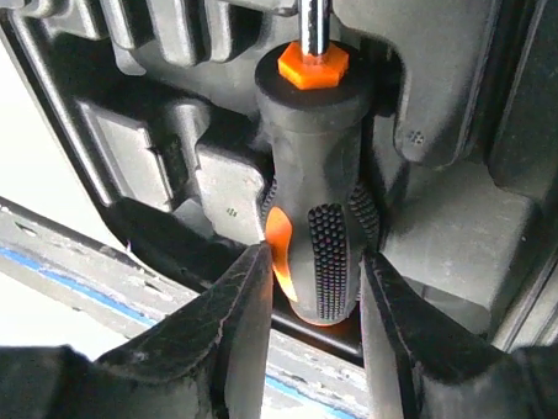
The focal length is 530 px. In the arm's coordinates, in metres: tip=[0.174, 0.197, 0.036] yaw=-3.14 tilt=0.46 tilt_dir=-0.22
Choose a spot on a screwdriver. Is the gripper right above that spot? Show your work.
Screwdriver: pixel (312, 73)
Going straight down, the gripper lands at: (317, 257)
Offset right in the picture ≈ 0.002 m
Offset up in the picture ≈ 0.062 m
Picture right, in the arm's axes = (cos(yaw), sin(yaw)) = (cos(-3.14), sin(-3.14)) = (-1.000, -0.002)
Picture up, in the arm's axes = (-sin(yaw), cos(yaw)) = (0.002, -1.000)
Move = offset right · picture right + offset up · picture up = 0.002 · (-1.000, -0.002) + 0.062 · (0.002, -1.000) = (-0.002, -0.062) m
Target = tip + move = (0.174, 0.197) + (-0.002, -0.062) = (0.172, 0.135) m
Distance to move = √((-0.002)² + (-0.062)²) = 0.062 m
Lined up (within 0.02 m)? 0.062 ≥ 0.02, so no
